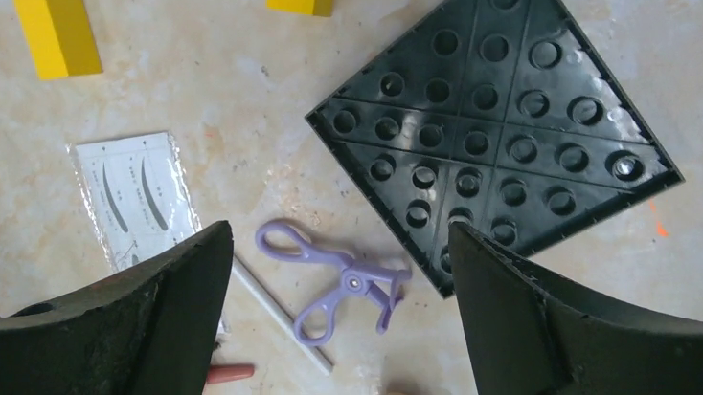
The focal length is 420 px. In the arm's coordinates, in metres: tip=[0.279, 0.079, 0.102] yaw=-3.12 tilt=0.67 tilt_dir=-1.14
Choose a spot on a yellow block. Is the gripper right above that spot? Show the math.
Yellow block: pixel (51, 10)
Where the gripper would land: (387, 173)
Error right in the picture ≈ -0.194 m
Error up in the picture ≈ 0.086 m
Picture right, in the arm's axes = (cos(yaw), sin(yaw)) = (cos(-3.12), sin(-3.12)) = (-1.000, -0.022)
Picture up, in the arm's axes = (-sin(yaw), cos(yaw)) = (0.022, -1.000)
Move = error right × picture right + error up × picture up = -0.194 × (-1.000, -0.022) + 0.086 × (0.022, -1.000) = (0.196, -0.082) m
New position = tip + move = (0.279, 0.079) + (0.196, -0.082) = (0.475, -0.003) m
Distance to move = √(0.196² + (-0.082)²) = 0.212 m
Lined up (within 0.02 m)? 0.212 ≥ 0.02, so no
